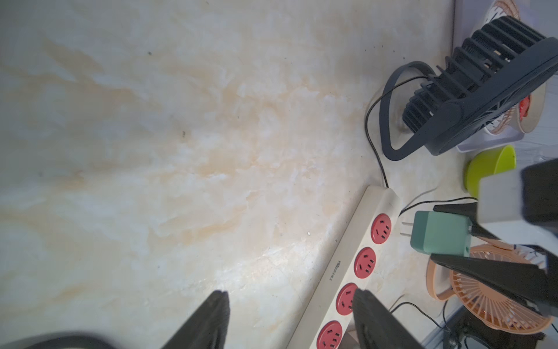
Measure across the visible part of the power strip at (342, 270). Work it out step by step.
Physical size: about 5.2 cm
Opposite edges: (328, 263), (367, 283)
Apparent size = sqrt((367 - 328)^2 + (283 - 263)^2) = 44 px
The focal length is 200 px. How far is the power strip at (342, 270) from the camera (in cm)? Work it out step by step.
Depth = focal length * physical size / apparent size = 200 * 5.2 / 44 = 23.6 cm
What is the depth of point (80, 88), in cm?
12.6
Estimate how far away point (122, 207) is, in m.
0.142
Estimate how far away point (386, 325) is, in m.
0.067
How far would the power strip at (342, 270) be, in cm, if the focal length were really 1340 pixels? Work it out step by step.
Depth = focal length * physical size / apparent size = 1340 * 5.2 / 44 = 158.4 cm
